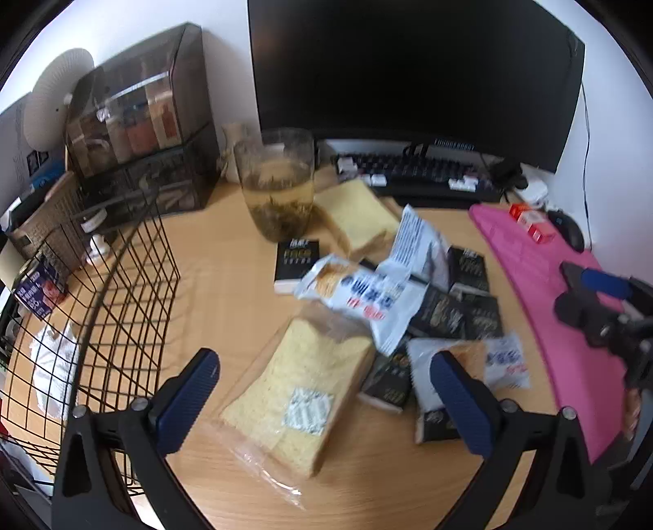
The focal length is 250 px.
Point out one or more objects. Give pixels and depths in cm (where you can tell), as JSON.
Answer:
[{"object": "bagged bread slice", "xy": [301, 395], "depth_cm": 16.4}, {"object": "black wire basket", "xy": [103, 310]}]

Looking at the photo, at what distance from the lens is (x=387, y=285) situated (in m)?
0.19

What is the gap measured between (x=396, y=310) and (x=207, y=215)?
321 millimetres

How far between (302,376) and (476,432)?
13.4 cm

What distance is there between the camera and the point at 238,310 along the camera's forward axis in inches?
9.58

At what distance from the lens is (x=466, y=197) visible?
37.3 centimetres

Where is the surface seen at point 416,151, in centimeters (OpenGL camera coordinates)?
(18.7, 25.4, -43.2)

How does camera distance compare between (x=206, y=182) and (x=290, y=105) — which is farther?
(x=206, y=182)

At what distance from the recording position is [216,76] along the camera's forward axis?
0.30 m

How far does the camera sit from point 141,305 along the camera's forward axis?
24.4cm

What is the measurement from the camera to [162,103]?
22.2 centimetres

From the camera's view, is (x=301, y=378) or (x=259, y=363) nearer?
(x=301, y=378)

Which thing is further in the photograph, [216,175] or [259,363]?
[216,175]

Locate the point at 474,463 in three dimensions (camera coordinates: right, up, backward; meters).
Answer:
(0.126, -0.155, -0.137)

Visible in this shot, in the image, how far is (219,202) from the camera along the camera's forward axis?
377 millimetres

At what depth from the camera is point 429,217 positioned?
13.51 inches

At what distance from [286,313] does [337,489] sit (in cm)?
16.7

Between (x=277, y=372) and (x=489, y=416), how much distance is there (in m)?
0.16
